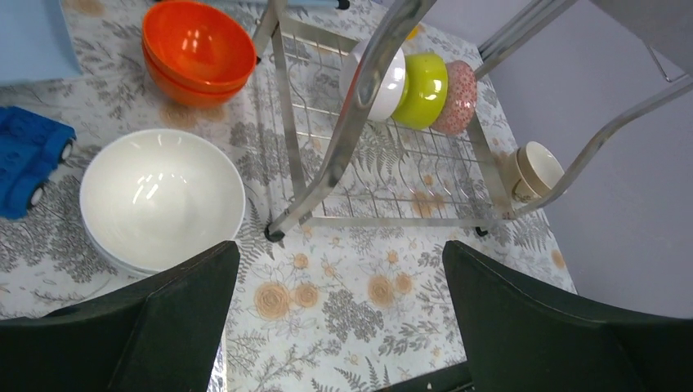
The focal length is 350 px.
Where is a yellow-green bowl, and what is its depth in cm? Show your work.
Location: (417, 112)
Edge pixels: (414, 129), (431, 52)
Apparent size = sqrt((431 - 414)^2 + (129 - 52)^2) = 79 px
Real size ≈ 10.6 cm
Distance = focal length * real size / apparent size = 350 * 10.6 / 79 = 47.0 cm
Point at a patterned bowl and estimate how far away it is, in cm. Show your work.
Location: (455, 116)
Edge pixels: (449, 134), (466, 64)
Apparent size = sqrt((466 - 449)^2 + (134 - 64)^2) = 72 px
Real size ≈ 10.4 cm
Distance = focal length * real size / apparent size = 350 * 10.4 / 72 = 50.6 cm
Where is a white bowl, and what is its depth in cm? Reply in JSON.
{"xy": [162, 192], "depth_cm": 31.6}
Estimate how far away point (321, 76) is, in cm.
55.8
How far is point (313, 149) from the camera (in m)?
0.489
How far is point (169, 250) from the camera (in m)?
0.292
